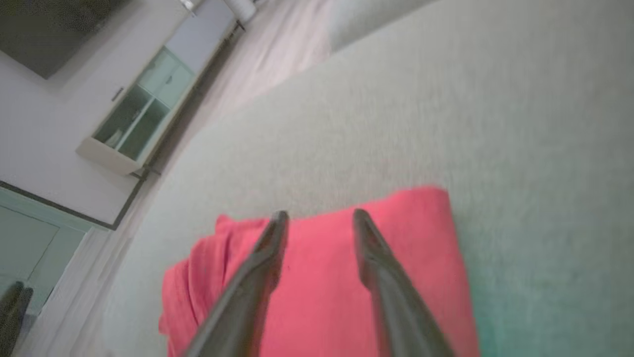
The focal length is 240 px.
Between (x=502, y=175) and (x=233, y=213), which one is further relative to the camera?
(x=233, y=213)

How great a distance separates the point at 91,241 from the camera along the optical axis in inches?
79.27

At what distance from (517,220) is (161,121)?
2368 mm

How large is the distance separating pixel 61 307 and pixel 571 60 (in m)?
2.71

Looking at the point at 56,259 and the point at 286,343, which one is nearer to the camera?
the point at 286,343

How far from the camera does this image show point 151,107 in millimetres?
1904

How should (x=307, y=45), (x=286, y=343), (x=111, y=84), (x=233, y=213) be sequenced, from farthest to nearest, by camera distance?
(x=111, y=84) → (x=307, y=45) → (x=233, y=213) → (x=286, y=343)

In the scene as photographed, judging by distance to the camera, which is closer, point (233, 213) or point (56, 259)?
point (233, 213)

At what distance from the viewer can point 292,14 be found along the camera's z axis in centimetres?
193.7

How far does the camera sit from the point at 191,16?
218.7 centimetres

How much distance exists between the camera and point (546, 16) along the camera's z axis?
152 mm

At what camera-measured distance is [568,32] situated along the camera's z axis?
13.7cm

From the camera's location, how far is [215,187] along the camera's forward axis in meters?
0.32

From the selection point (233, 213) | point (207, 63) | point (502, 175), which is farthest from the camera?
point (207, 63)

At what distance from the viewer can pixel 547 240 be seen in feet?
0.34

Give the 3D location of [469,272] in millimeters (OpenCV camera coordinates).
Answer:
(74, 36, 116)

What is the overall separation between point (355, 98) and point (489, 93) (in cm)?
11.1

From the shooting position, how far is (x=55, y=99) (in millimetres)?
1582

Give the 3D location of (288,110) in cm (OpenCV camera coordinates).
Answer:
(-3.6, -10.9, 30.4)

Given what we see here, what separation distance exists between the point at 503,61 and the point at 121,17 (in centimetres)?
294.3

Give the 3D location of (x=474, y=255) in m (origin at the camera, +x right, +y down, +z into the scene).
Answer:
(0.077, 0.028, 0.118)

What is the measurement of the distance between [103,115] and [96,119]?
204 millimetres

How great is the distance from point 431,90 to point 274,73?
154.1 cm
